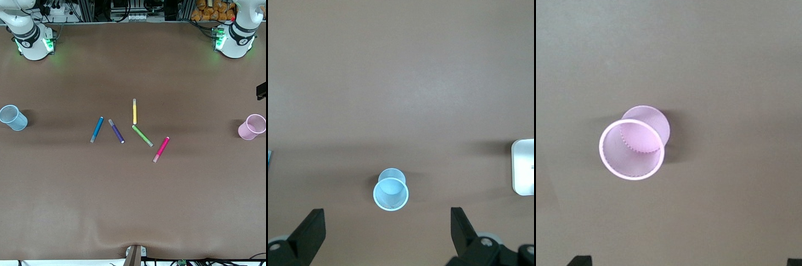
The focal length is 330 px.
The z-distance from the camera to the point at column 685, row 144 is 55.4 cm.
As far as I can tell, the point at column 650, row 73 is 52.7 cm from the camera.
As far as I can tell, the point at column 726, row 237 is 60.0 cm from the camera.
The depth of the point at column 792, row 176 is 54.9 cm.
The distance from the point at column 685, row 144 to the point at column 726, row 237 is 20.0 cm.
The depth at the point at column 580, row 66 is 53.8 cm.
